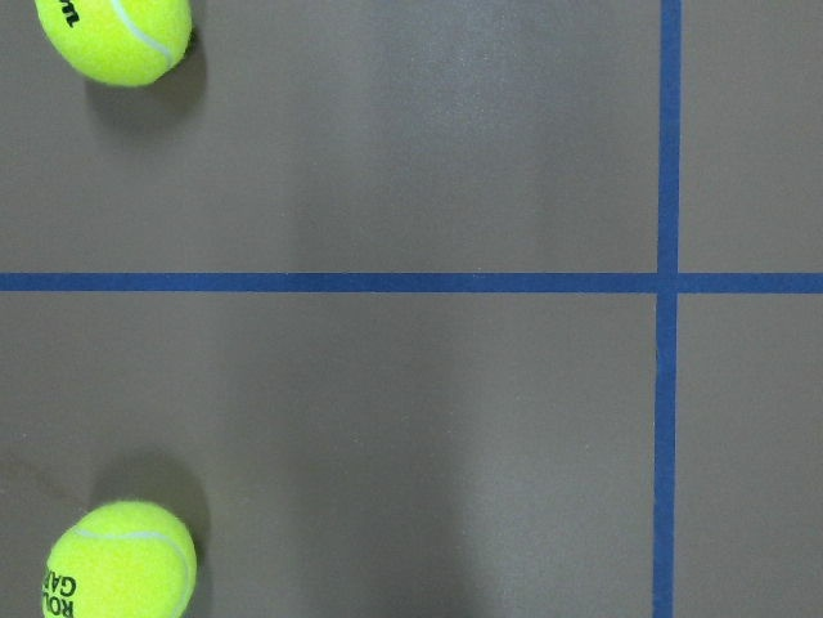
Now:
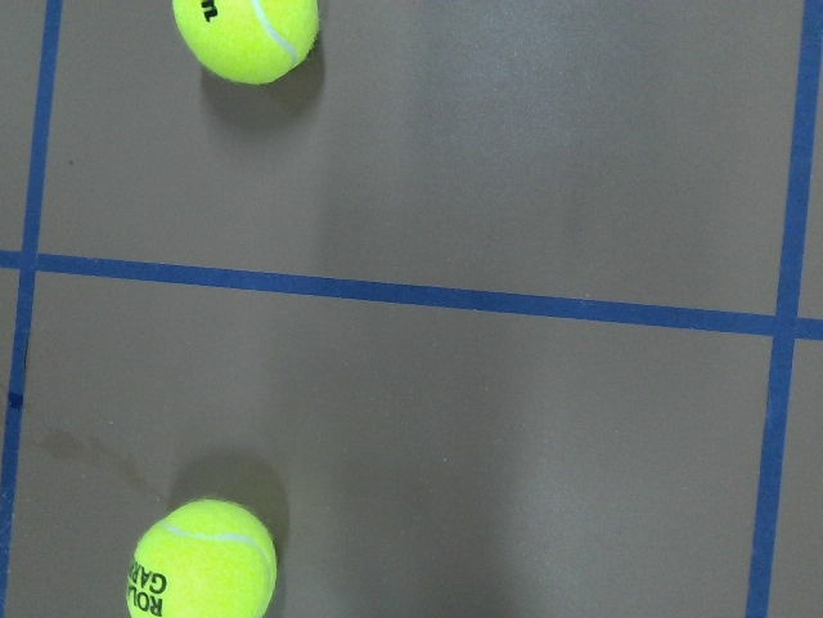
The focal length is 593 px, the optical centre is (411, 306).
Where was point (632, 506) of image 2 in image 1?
[538, 468]
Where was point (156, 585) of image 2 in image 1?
[66, 588]
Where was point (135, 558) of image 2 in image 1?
[47, 563]
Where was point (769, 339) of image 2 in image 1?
[653, 296]
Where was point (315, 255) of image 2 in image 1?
[213, 251]
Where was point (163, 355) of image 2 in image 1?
[71, 364]
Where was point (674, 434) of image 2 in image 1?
[572, 395]
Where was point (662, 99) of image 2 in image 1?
[535, 73]
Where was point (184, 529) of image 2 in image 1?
[94, 532]
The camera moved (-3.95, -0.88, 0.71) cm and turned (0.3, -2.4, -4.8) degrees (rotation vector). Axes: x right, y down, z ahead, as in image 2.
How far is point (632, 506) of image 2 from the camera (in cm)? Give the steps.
In image 1: (538, 468)
Lens distortion: small
Without the rotation = (538, 468) rotated by (-0.3, 2.4, 4.8) degrees = (550, 484)
Parallax in x = 550 − 632 = -82 px
Pixels from centre = 550 − 411 = 139 px
Depth = (focal length × move right − pixels from centre × move ahead) ÷ parallax = (593 × (-3.95) − 139 × 0.71) ÷ (-82) = (-2342.35 − 98.69) ÷ (-82) = -2441.04 ÷ (-82) = 29.8 cm
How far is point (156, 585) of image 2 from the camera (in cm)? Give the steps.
In image 1: (66, 588)
Lens distortion: small
Without the rotation = (66, 588) rotated by (-0.3, 2.4, 4.8) degrees = (76, 557)
Parallax in x = 76 − 156 = -80 px
Pixels from centre = 76 − 411 = -335 px
Depth = (focal length × move right − pixels from centre × move ahead) ÷ parallax = (593 × (-3.95) − (-335) × 0.71) ÷ (-80) = (-2342.35 − (-237.85)) ÷ (-80) = -2104.5 ÷ (-80) = 26.3 cm
